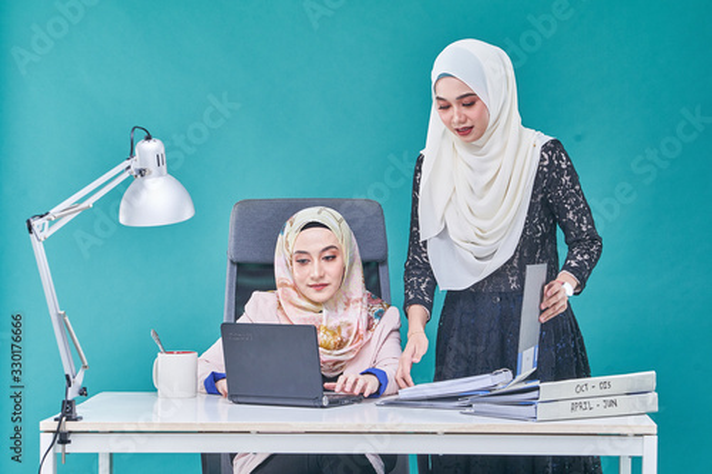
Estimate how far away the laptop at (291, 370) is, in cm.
354.4
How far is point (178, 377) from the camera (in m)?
3.728
